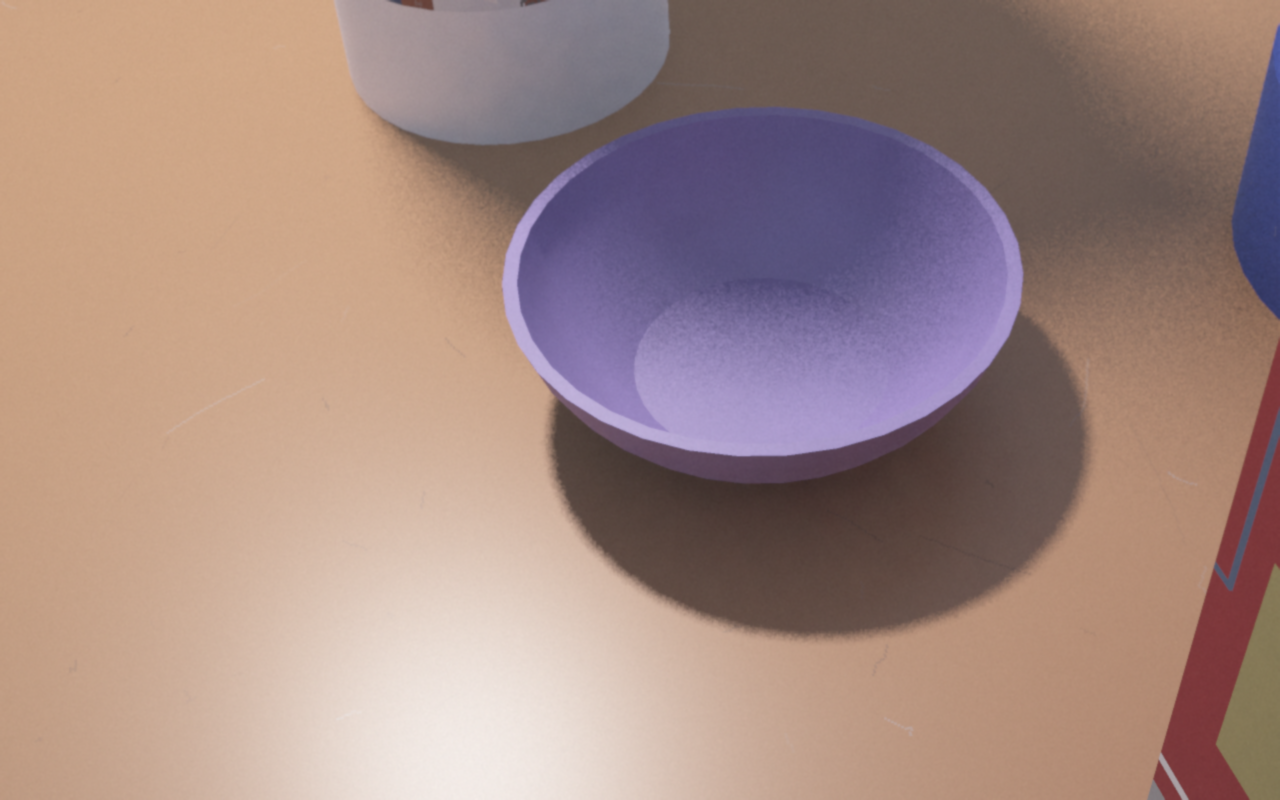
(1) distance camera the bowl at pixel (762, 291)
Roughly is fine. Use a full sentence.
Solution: The bowl at pixel (762, 291) is at a depth of 0.39 m.
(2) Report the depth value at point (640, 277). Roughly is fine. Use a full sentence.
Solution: Measured from the camera, point (640, 277) is 0.39 m away.
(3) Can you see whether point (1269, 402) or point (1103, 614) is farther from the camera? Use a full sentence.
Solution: Of point (1269, 402) and point (1103, 614), the one with the larger depth is point (1103, 614).
